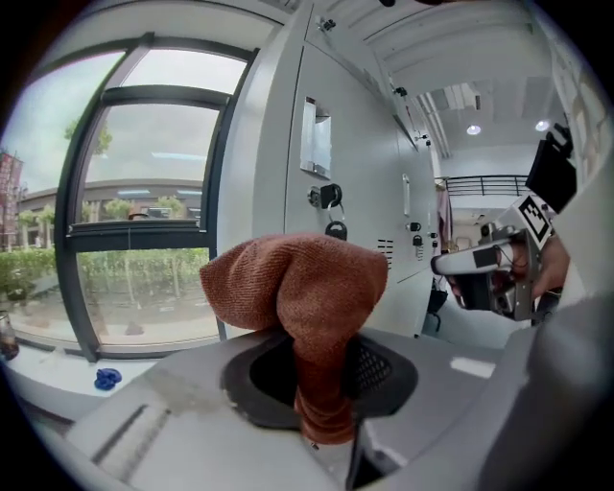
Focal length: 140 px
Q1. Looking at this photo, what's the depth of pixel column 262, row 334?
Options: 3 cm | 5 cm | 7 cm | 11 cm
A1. 7 cm

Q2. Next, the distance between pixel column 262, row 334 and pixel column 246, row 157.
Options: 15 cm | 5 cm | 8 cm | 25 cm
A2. 15 cm

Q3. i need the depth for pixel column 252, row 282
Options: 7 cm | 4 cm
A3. 7 cm

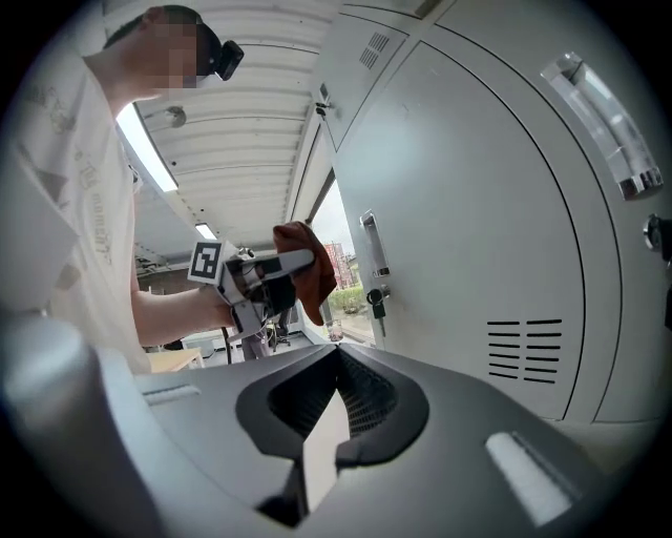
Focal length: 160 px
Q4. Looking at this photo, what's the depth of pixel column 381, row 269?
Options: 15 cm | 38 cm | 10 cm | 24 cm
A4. 24 cm

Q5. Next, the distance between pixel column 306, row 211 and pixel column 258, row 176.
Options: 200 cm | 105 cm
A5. 105 cm

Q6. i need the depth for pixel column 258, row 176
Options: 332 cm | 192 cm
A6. 192 cm

